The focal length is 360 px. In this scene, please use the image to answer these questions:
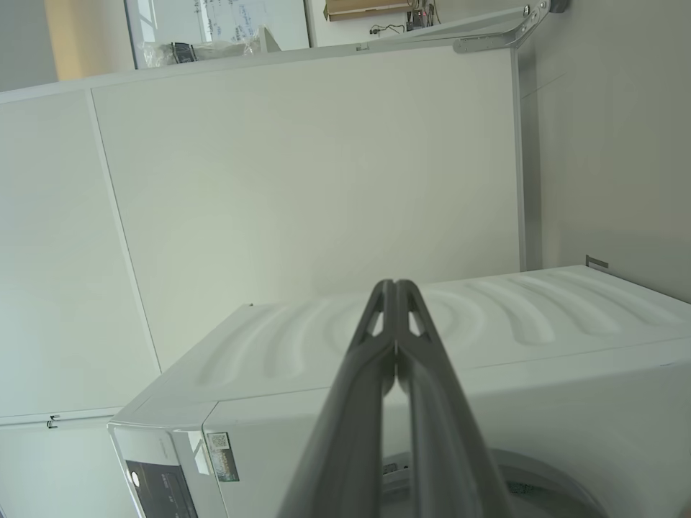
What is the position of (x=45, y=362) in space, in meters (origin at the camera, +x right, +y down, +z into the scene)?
(-0.842, 0.293, 1.056)

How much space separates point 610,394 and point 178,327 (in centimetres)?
100.6

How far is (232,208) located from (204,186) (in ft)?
0.294

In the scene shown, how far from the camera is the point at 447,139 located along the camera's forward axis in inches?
36.07

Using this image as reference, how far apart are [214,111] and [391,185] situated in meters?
0.484

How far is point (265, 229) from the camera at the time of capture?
973 mm

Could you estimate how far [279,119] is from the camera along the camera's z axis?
0.924 metres

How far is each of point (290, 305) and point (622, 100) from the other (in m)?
0.747

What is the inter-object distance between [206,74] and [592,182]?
0.943 m

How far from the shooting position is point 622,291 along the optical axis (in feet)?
1.861

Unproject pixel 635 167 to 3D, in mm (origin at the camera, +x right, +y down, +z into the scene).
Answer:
(513, -163, 572)

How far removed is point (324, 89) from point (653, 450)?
93.9cm

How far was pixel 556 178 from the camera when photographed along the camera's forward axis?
0.853m

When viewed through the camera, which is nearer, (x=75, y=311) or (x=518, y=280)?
(x=518, y=280)

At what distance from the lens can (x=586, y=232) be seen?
0.742 meters

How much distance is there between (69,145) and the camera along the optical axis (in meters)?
0.953

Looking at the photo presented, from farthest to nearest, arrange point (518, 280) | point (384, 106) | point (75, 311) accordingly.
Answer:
point (75, 311) > point (384, 106) > point (518, 280)

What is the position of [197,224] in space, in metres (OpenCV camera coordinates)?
(-0.388, -0.091, 0.977)

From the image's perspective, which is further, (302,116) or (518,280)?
(302,116)

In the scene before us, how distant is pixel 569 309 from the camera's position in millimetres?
533

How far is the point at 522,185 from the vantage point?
929 mm

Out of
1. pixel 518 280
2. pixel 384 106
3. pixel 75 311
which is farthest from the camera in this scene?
pixel 75 311
